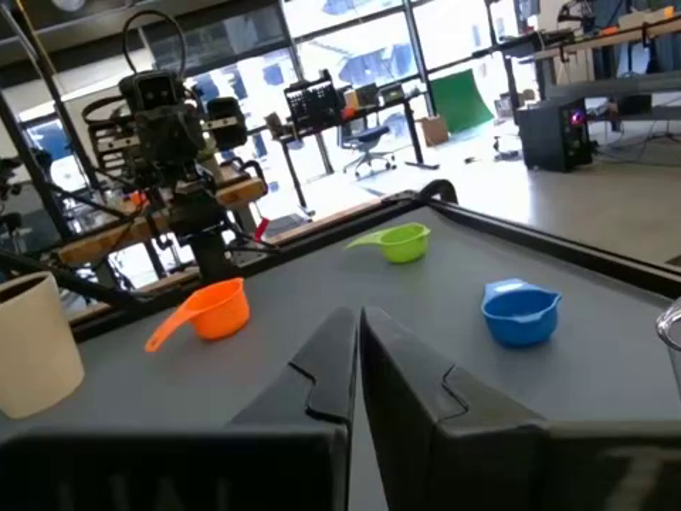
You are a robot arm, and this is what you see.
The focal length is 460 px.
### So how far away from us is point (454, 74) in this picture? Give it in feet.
14.1

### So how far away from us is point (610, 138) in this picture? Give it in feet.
11.7

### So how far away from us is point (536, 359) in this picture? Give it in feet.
1.2

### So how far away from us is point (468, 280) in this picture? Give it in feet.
1.7

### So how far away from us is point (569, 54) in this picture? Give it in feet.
10.5

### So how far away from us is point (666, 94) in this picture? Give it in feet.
10.2

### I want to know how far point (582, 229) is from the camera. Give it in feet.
7.5

